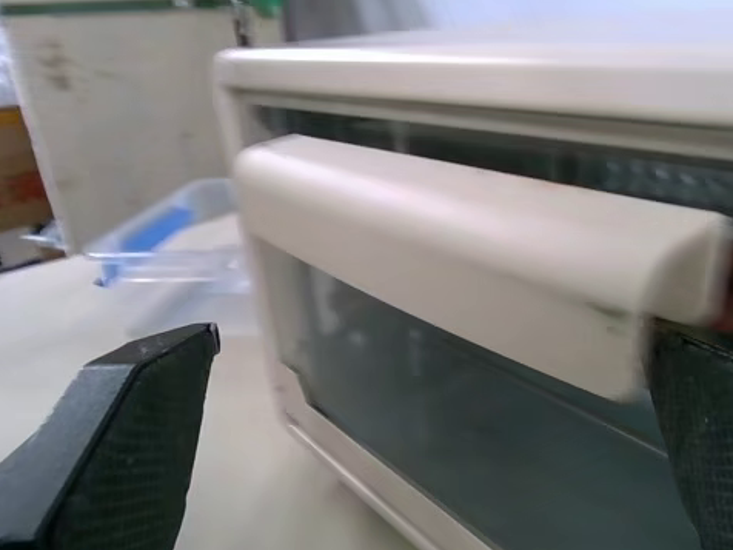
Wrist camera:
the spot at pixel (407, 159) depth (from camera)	15.0 cm
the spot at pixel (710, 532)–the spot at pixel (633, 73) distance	7.7 cm
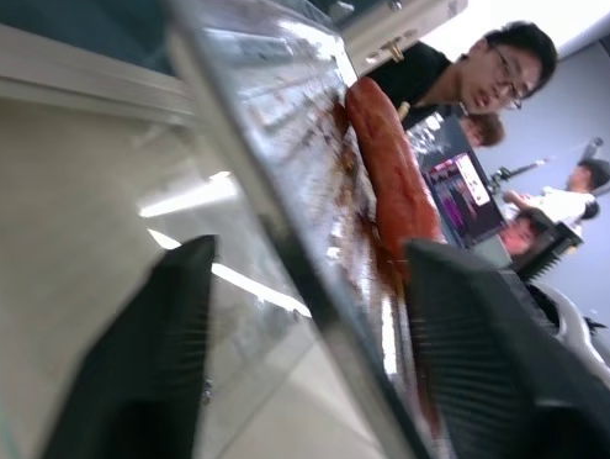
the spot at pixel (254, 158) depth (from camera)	8.1 cm
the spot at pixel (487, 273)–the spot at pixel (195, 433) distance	5.4 cm
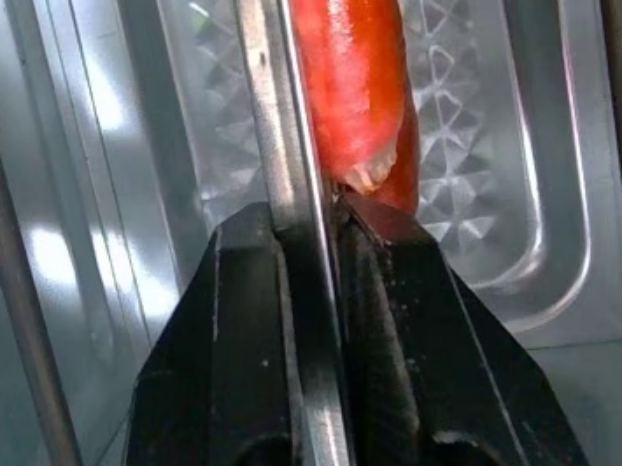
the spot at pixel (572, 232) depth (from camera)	24.4 cm
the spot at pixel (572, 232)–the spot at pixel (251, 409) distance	20.6 cm
